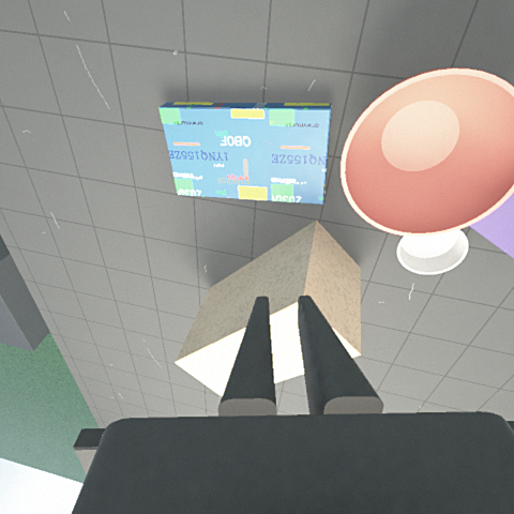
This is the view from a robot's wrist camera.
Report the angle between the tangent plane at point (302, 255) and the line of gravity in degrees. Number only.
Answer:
0
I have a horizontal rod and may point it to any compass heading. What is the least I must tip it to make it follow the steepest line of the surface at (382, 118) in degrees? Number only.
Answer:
48
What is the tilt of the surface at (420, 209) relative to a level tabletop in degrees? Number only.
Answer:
64
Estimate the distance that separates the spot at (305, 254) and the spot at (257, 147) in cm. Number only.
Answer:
9.0
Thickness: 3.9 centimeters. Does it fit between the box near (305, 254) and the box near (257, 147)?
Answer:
no
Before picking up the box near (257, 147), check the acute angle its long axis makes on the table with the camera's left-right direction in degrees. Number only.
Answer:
3
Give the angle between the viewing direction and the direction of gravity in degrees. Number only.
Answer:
41
